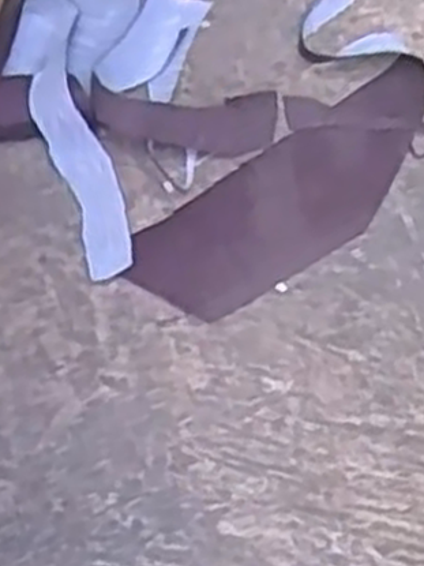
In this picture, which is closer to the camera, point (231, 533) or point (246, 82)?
point (231, 533)

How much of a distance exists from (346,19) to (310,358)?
22.9 centimetres

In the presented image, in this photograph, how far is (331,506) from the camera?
0.532m

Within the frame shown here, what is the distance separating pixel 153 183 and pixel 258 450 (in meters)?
0.163

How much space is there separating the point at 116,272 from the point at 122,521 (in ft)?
0.440

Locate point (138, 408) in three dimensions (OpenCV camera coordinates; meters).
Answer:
(-0.038, 0.065, 0.554)

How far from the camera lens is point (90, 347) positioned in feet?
1.857

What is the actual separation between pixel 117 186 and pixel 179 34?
0.364 ft

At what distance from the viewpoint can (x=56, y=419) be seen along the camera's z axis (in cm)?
55.0

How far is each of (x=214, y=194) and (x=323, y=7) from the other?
0.151 metres

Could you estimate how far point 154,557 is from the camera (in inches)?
20.59

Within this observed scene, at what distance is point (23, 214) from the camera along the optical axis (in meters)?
0.597

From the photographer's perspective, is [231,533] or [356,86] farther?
[356,86]

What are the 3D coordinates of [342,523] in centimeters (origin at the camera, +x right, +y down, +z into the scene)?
(6.6, 12.0, 52.9)

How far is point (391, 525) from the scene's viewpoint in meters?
0.528

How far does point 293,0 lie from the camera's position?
663mm

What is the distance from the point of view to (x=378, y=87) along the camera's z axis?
63.1 cm

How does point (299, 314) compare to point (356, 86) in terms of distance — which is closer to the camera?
point (299, 314)

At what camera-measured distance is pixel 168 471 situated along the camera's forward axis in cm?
54.1

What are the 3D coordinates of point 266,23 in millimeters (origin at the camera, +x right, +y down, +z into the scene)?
(34, -161, 653)

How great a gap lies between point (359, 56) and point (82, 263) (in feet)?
0.692
